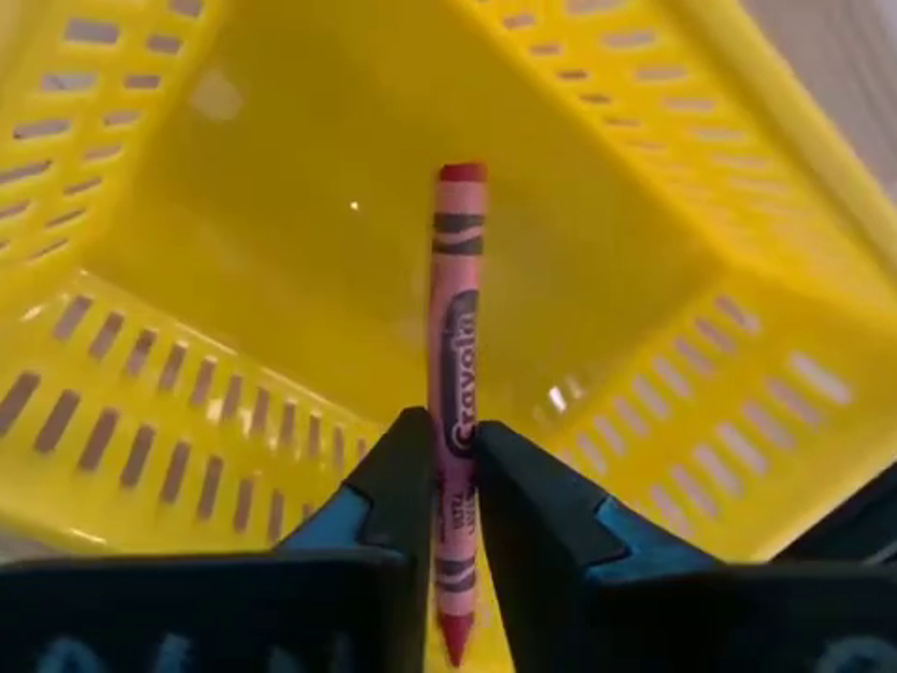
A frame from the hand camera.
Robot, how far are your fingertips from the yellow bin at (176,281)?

7.1 cm

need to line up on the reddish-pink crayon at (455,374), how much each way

left by 0.4 cm, up by 1.5 cm

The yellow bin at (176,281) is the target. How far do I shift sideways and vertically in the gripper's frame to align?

left by 6.1 cm, up by 2.1 cm

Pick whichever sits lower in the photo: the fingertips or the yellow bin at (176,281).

the fingertips

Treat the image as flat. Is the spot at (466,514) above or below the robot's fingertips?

below

